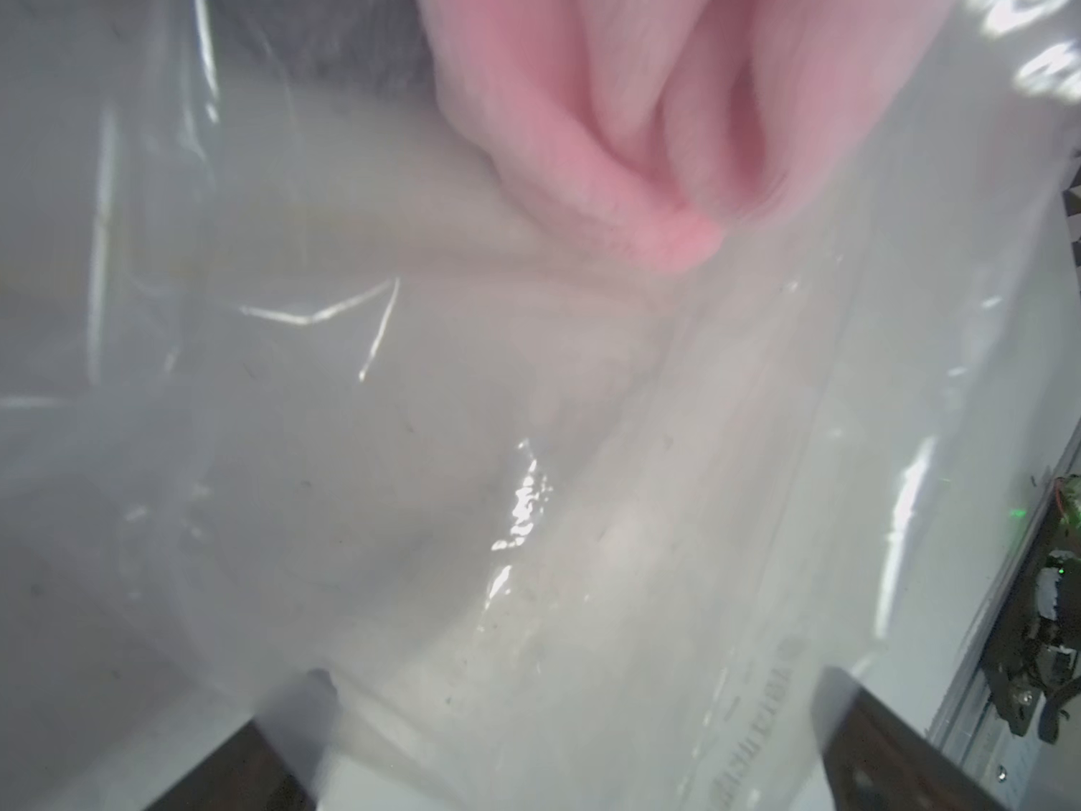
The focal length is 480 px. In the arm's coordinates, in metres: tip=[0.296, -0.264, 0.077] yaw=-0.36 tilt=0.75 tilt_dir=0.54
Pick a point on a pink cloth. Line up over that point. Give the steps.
Pink cloth: at (668, 88)
Going straight down, the gripper lands at: (436, 589)
Error right in the image ~ 0.023 m
Error up in the image ~ 0.111 m
Image right, in the arm's axes = (cos(yaw), sin(yaw)) = (cos(-0.36), sin(-0.36)) = (0.936, -0.352)
Image up, in the arm's axes = (-sin(yaw), cos(yaw)) = (0.352, 0.936)
Move = error right * image right + error up * image up = 0.023 * (0.936, -0.352) + 0.111 * (0.352, 0.936) = (0.061, 0.096) m
New position = tip + move = (0.296, -0.264) + (0.061, 0.096) = (0.357, -0.168) m
Distance to move = sqrt(0.061**2 + 0.096**2) = 0.114 m
Lined up before moving (within 0.02 m)? 0.114 >= 0.02, so no
